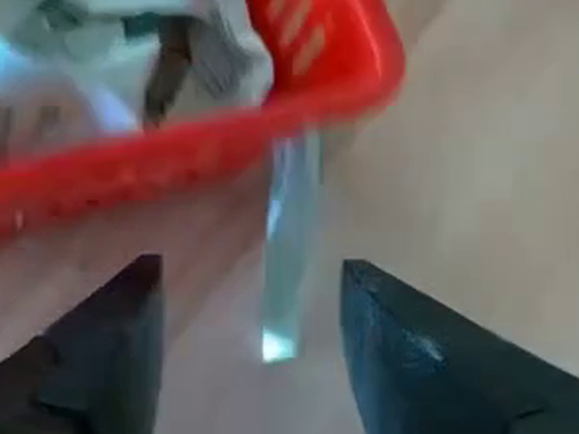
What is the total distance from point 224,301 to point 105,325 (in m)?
0.060

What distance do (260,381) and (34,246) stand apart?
0.182 ft

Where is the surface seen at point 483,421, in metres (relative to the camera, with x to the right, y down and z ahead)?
(0.019, 0.021, 0.069)

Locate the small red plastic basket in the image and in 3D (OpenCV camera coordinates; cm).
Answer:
(336, 10), at (0.7, -3.3, 10.2)

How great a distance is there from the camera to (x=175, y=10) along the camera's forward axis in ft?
0.374

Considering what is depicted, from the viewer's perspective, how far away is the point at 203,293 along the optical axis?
136 mm

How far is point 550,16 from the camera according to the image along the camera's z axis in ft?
0.583

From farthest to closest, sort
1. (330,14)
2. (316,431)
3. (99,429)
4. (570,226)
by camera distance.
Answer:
(570,226)
(316,431)
(330,14)
(99,429)

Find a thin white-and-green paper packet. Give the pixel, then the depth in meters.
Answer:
[289,246], 0.143 meters

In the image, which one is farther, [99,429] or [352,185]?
[352,185]

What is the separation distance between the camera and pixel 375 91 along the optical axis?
0.092m

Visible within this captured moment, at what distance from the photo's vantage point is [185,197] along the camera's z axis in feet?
0.464

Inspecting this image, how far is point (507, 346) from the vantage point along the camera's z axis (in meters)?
0.078

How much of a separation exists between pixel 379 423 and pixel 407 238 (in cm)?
6.0

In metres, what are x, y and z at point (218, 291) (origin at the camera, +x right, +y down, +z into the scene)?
(-0.016, 0.016, 0.137)

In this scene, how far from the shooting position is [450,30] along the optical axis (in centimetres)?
17.0

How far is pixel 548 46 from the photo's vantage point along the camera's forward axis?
175 mm

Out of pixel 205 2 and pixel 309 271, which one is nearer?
pixel 205 2

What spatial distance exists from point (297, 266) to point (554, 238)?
0.202ft
